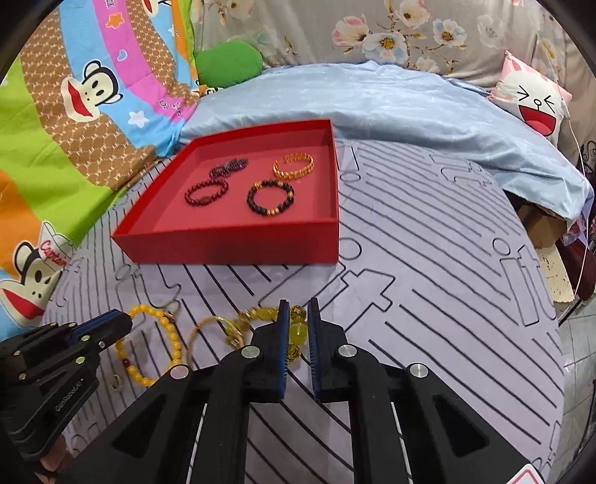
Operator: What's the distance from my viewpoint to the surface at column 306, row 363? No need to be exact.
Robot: 6 inches or so.
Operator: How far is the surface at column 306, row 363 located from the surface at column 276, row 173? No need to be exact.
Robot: Estimated: 9 inches.
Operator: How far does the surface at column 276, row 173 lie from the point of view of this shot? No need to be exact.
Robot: 12 inches or so.
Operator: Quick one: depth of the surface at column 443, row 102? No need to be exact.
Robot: Roughly 17 inches from the viewpoint.
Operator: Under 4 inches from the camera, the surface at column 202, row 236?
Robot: no
